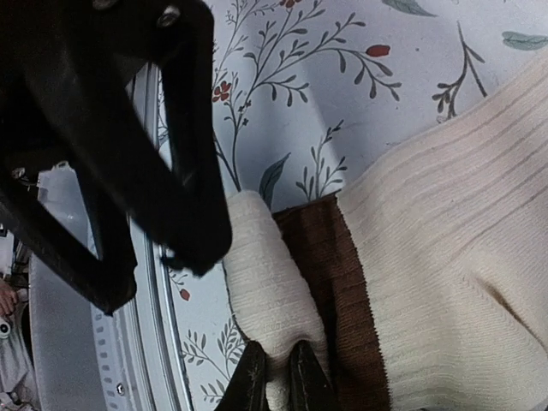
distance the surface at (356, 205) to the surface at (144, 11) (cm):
9.0
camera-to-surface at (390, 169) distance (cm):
9.3
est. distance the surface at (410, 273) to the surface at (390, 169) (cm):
3.5
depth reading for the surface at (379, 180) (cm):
9.5
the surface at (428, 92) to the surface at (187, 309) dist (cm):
15.5
